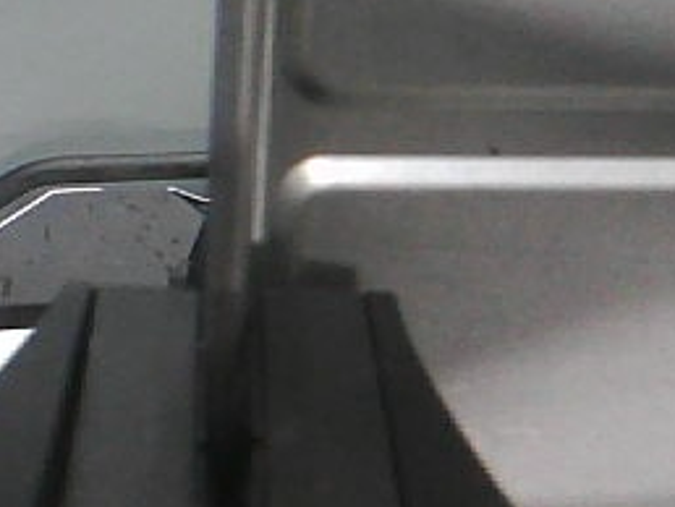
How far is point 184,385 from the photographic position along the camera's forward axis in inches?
4.35

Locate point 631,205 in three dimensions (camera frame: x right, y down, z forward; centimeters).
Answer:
(3.6, -0.6, 16.3)

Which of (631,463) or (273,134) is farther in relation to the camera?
(631,463)

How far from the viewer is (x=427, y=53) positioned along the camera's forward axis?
0.149 m

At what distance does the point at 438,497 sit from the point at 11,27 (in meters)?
0.851

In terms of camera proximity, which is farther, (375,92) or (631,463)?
(631,463)

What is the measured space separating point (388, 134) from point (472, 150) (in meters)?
0.011

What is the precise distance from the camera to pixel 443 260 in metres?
0.157

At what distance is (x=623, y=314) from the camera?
0.168 metres

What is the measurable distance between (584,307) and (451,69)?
0.036 m

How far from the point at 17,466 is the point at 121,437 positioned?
0.54 inches

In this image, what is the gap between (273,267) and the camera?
0.475 feet

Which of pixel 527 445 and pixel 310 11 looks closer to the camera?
pixel 310 11

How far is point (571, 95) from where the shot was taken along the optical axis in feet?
0.515

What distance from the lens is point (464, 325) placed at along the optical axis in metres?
0.162

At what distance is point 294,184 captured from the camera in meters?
0.147

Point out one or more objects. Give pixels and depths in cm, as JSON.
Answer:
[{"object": "tray", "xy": [650, 3], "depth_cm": 15.5}]

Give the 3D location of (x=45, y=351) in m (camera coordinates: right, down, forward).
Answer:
(-0.025, 0.008, 0.108)
